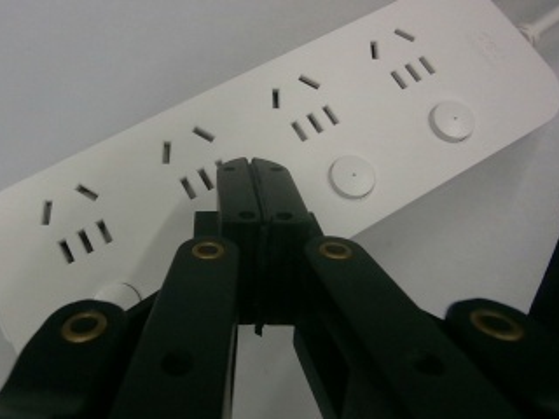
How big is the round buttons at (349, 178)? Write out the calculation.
Real span ≈ 1.5 cm
Opposite edges: (329, 178), (374, 178)
Span in pixels = 374 - 329 = 45 px
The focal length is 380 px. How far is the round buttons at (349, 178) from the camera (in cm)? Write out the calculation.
Distance from the camera = focal length * real span / span in pixels = 380 * 1.5 / 45 = 12.7 cm
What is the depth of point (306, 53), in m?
0.136
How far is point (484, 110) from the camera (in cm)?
13.2
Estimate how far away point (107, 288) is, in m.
0.113
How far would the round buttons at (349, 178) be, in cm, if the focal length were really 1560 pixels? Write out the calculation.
Distance from the camera = focal length * real span / span in pixels = 1560 * 1.5 / 45 = 52.0 cm
